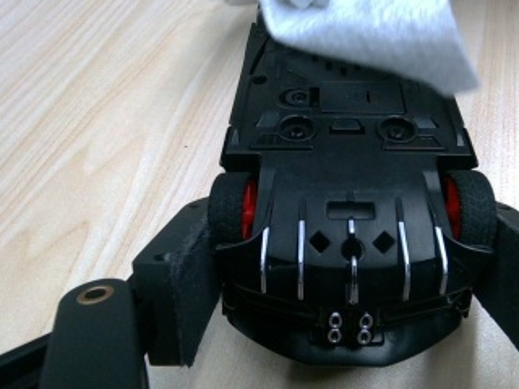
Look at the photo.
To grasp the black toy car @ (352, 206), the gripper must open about 0.061 meters.
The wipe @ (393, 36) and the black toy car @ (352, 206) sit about 0.054 meters from each other.
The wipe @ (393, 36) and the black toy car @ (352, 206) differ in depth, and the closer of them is the black toy car.
